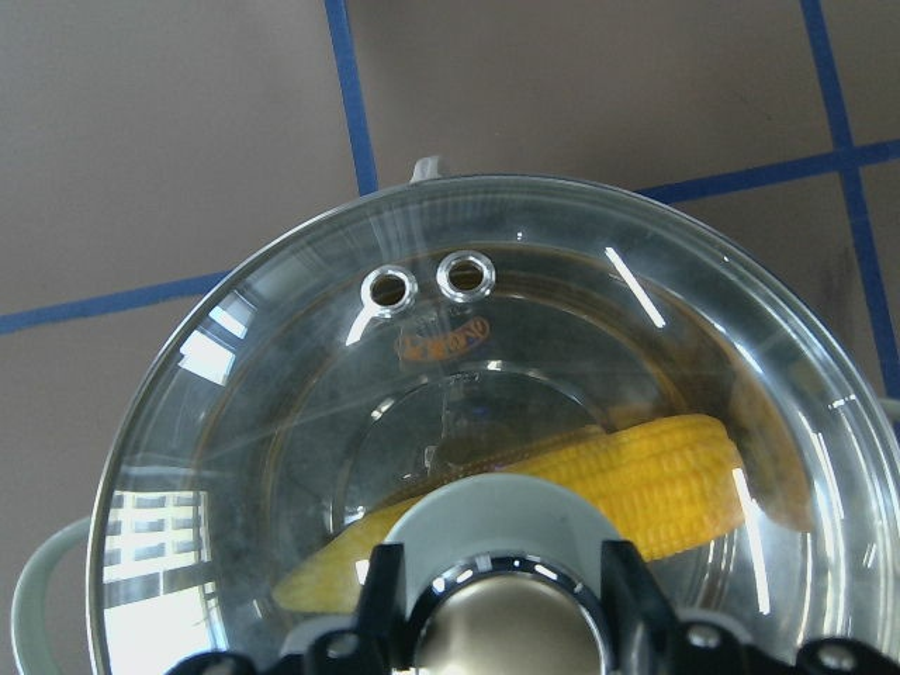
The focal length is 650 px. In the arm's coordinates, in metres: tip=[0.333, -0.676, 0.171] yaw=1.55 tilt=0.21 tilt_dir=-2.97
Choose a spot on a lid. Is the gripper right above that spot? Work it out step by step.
Lid: pixel (442, 329)
Where the gripper would land: (502, 577)
Gap right in the picture ≈ -0.021 m
Gap up in the picture ≈ 0.074 m
Picture right, in the arm's axes = (cos(yaw), sin(yaw)) = (cos(1.55), sin(1.55)) = (0.021, 1.000)
Picture up, in the arm's axes = (-sin(yaw), cos(yaw)) = (-1.000, 0.021)
Move = gap right × picture right + gap up × picture up = -0.021 × (0.021, 1.000) + 0.074 × (-1.000, 0.021) = (-0.074, -0.019) m
Target = tip + move = (0.333, -0.676) + (-0.074, -0.019) = (0.259, -0.695) m
Length of the move = √((-0.074)² + (-0.019)²) = 0.076 m
Lined up (within 0.02 m)? 0.076 ≥ 0.02, so no
